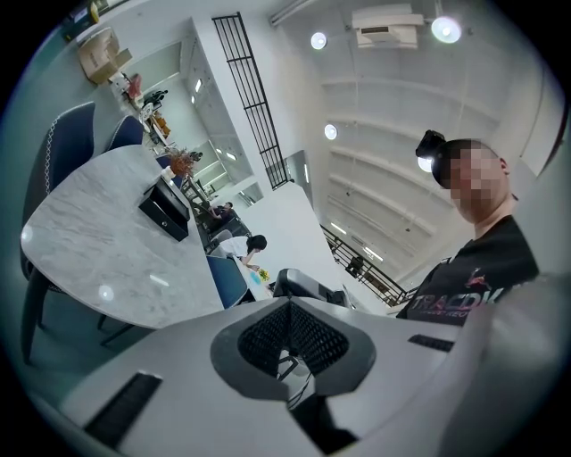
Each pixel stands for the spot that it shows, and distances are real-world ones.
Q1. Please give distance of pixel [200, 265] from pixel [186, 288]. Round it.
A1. The vector from pixel [200, 265] to pixel [186, 288] has a length of 23 centimeters.

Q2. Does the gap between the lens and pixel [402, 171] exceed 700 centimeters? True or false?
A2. False

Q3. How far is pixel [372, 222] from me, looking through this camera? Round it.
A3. Pixel [372, 222] is at a depth of 533 centimeters.

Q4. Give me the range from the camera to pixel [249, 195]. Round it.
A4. Looking through the camera, pixel [249, 195] is about 539 centimeters away.

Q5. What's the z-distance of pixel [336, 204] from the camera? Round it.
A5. From the lens, pixel [336, 204] is about 651 centimeters away.

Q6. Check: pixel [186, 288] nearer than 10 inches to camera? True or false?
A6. False

